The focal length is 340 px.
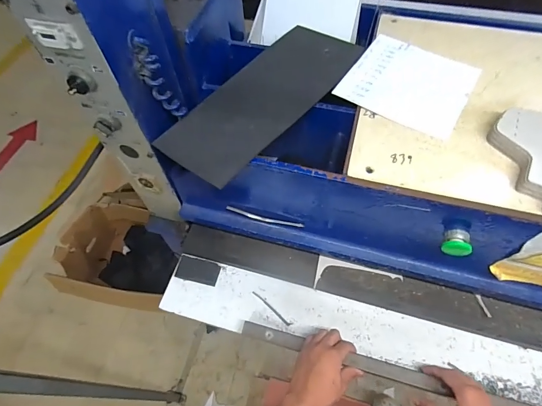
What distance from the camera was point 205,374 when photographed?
62.19 inches

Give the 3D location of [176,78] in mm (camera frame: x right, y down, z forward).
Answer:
(-160, -211, 569)

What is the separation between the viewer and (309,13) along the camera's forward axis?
0.71 m

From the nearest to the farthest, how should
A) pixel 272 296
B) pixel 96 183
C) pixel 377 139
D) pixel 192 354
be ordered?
pixel 377 139
pixel 272 296
pixel 192 354
pixel 96 183

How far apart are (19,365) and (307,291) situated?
5.364 ft

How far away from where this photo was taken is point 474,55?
626 millimetres

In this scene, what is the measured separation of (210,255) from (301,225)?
0.744 feet

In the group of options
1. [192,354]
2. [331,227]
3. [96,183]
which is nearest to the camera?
[331,227]

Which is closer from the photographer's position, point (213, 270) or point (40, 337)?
point (213, 270)

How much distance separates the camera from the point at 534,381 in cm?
57.7

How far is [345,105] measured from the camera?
22.26 inches

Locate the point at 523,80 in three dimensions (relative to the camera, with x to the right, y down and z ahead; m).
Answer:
(0.439, -0.215, 0.586)

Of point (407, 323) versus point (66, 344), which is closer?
point (407, 323)

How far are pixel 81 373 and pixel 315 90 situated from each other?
6.062 ft

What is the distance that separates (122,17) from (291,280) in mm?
522

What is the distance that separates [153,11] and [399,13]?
1.647 feet

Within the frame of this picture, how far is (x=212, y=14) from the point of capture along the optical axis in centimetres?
61.6

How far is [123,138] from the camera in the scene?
0.54 metres

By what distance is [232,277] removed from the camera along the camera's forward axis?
0.70 m

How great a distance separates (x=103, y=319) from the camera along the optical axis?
6.024 feet

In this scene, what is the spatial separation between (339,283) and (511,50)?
1.758ft

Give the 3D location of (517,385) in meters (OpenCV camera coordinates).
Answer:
(0.422, 0.313, 0.575)

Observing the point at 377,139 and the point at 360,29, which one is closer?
the point at 377,139
